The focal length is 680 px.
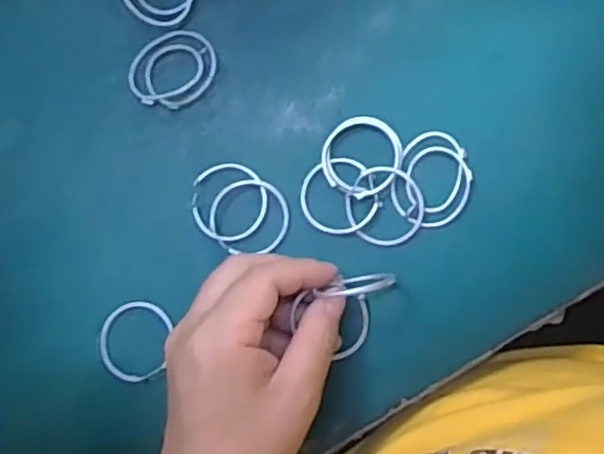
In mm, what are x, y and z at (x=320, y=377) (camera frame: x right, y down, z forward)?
(10, 67, 312)

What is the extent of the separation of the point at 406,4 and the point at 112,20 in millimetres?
157

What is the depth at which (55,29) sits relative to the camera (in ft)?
1.259

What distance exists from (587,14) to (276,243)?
204 millimetres

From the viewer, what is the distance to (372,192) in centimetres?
34.6

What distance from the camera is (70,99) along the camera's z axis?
38.2cm

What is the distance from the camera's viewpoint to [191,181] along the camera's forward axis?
36.7 cm

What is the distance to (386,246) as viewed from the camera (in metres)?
0.350

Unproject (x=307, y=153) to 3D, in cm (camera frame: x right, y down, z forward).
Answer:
(0.4, -3.9, 35.9)

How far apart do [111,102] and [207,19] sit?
0.221 feet

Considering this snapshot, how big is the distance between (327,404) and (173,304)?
0.313ft

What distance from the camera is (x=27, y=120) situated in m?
0.388

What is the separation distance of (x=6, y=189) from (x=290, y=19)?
18.2 cm

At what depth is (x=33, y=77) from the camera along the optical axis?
386 millimetres

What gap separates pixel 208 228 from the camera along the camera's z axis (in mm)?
362

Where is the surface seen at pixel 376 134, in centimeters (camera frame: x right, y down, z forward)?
(4.0, -4.8, 34.9)

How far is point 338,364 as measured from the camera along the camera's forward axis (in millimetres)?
349

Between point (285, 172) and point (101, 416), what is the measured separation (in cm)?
15.7
